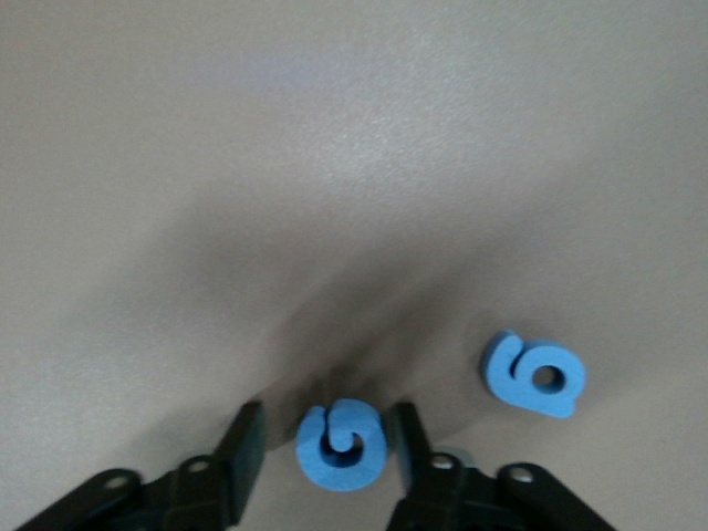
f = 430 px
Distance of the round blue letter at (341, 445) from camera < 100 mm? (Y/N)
N

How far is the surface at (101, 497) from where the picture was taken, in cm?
The depth is 10.1 cm.

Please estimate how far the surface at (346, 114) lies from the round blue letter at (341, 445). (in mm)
They're about 111 mm apart.

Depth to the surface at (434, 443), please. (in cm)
The surface at (434, 443) sits about 15.3 cm away.

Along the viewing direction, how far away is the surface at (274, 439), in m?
Estimated at 0.154 m.

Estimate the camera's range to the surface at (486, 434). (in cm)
About 15.2 cm from the camera.

